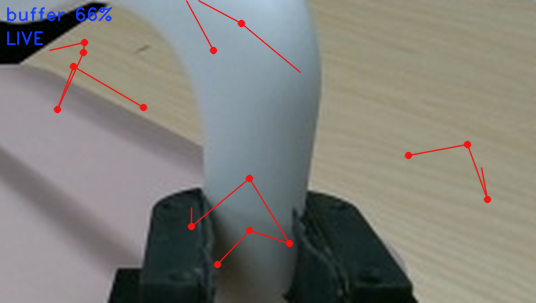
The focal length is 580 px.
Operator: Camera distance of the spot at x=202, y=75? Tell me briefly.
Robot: Maybe 8.7 cm.
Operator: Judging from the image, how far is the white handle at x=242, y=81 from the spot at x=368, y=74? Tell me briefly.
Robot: My estimate is 42.5 cm.
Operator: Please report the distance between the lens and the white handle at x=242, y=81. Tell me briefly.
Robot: Roughly 8.4 cm.
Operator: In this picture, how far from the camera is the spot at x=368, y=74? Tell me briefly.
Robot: 49.7 cm from the camera.
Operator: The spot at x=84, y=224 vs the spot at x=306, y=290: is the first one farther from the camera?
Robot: yes
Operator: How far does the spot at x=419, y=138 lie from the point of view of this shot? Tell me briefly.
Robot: Maybe 43.2 cm.
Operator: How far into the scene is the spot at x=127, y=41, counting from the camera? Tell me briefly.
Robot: Around 58.8 cm.
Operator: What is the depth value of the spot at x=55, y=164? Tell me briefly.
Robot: 16.9 cm from the camera.
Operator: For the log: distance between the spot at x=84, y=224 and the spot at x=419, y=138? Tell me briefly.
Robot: Around 33.2 cm.
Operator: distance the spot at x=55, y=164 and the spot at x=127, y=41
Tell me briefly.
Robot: Roughly 44.1 cm.
